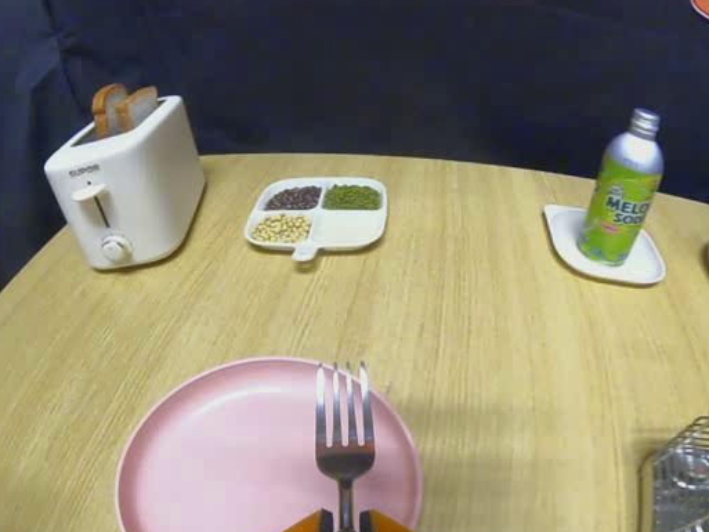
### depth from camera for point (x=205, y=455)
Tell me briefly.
Along the camera's viewing axis, point (x=205, y=455) is 276 mm out.

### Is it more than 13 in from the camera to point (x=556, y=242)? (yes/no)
Yes.

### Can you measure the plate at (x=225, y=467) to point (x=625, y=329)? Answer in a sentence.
Measured in 3D, the distance from the plate at (x=225, y=467) to point (x=625, y=329) is 369 mm.

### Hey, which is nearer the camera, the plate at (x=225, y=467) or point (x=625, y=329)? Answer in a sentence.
The nearer to the camera, of the plate at (x=225, y=467) and point (x=625, y=329), is the plate at (x=225, y=467).

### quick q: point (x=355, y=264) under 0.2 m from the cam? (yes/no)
No.

